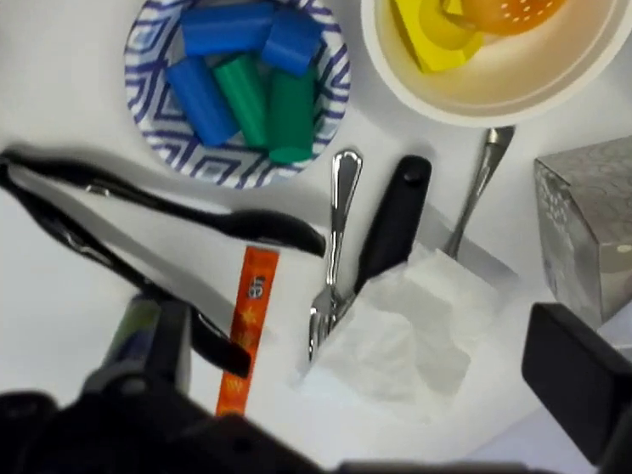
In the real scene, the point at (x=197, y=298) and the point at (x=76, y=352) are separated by 13.5 centimeters, point to point.
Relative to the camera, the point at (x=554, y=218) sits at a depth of 44.7 centimeters.
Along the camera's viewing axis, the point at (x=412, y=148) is 46.8 centimeters out.
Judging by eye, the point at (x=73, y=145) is 46.6 centimeters from the camera.
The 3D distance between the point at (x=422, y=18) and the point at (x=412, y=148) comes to 10.2 centimeters.
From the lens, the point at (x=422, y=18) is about 39.2 centimeters away.
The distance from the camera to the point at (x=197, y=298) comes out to 52.8 centimeters.
